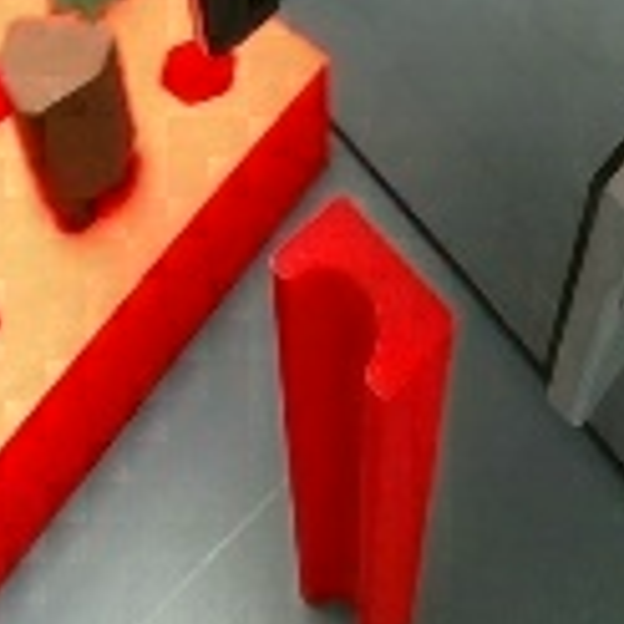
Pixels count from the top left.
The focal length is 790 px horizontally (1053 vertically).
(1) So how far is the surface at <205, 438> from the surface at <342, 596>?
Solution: 7.7 centimeters.
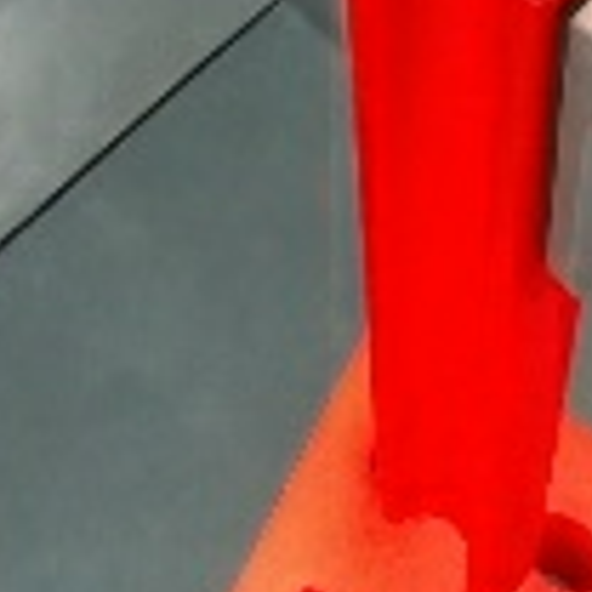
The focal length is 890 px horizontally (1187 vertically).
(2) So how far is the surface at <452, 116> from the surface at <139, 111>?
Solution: 44.5 centimeters.
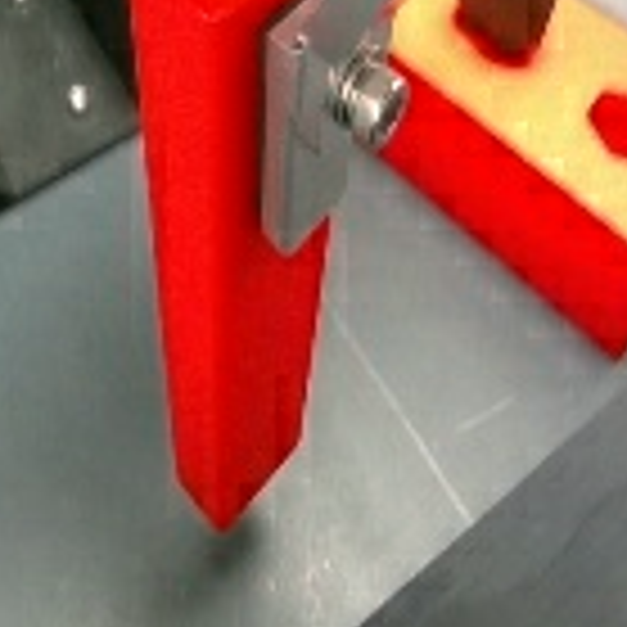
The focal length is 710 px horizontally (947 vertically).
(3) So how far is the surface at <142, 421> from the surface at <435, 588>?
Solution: 12.3 centimeters.
